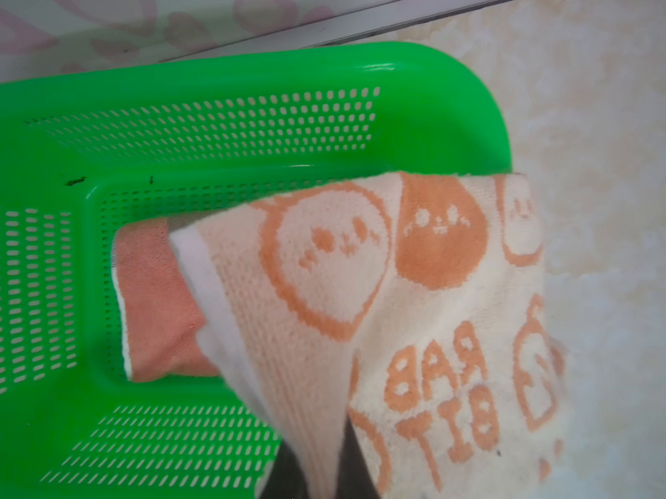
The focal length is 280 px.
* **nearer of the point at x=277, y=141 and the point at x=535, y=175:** The point at x=277, y=141.
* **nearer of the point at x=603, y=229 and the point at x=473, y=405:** The point at x=473, y=405.
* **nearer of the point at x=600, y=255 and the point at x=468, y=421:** The point at x=468, y=421.
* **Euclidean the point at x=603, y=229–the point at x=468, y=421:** 23.5 centimetres.
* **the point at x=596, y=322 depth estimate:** 25.5 centimetres.
